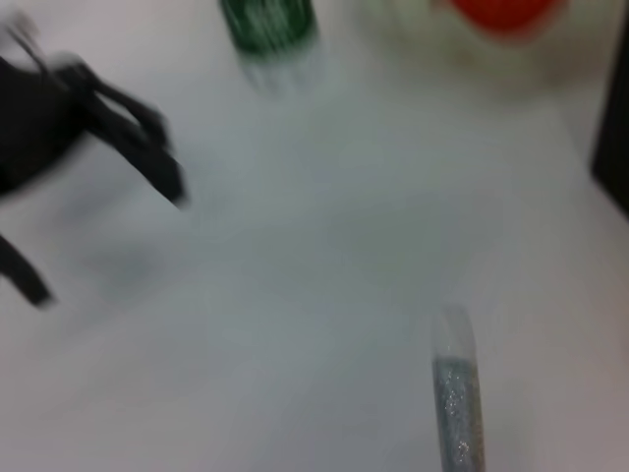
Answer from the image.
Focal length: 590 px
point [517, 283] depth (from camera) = 29.4 centimeters
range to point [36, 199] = 37.7 centimeters
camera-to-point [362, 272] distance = 31.1 centimeters
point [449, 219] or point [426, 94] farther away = Point [426, 94]
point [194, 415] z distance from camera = 28.4 centimeters
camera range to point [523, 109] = 34.9 centimeters
